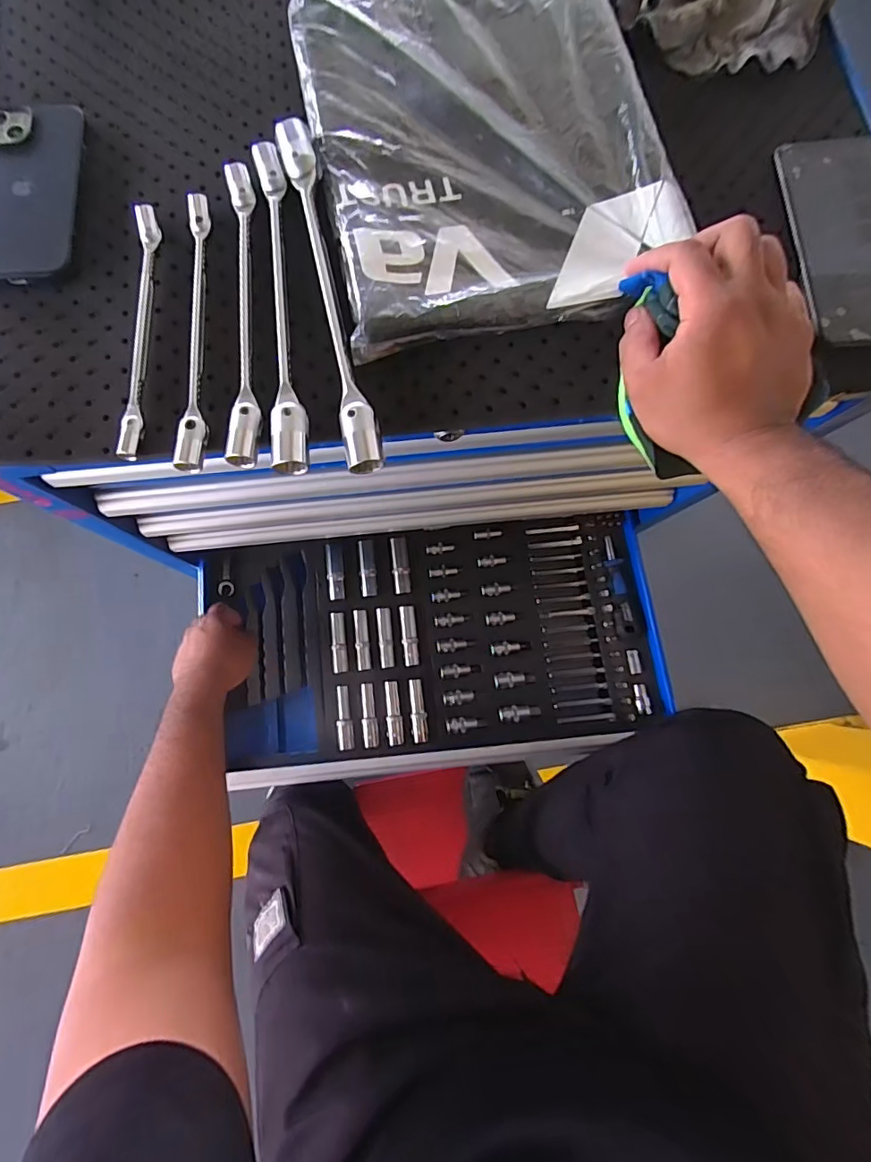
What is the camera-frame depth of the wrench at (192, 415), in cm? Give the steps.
Edge pixels: (203, 194), (189, 472)
Actual size parallel to the image plane ≈ 18.4 cm
Size in the image = √((203 − 189)² + (472 − 194)²) = 278 px
Focal length ≈ 520 px
Depth = focal length × actual size / size in the image = 520 × 18.4 / 278 = 34.4 cm
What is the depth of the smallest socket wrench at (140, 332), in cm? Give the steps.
Edge pixels: (148, 205), (129, 461)
Actual size parallel to the image plane ≈ 17.0 cm
Size in the image = √((148 − 129)² + (461 − 205)²) = 257 px
Depth = focal length × actual size / size in the image = 520 × 17.0 / 257 = 34.4 cm
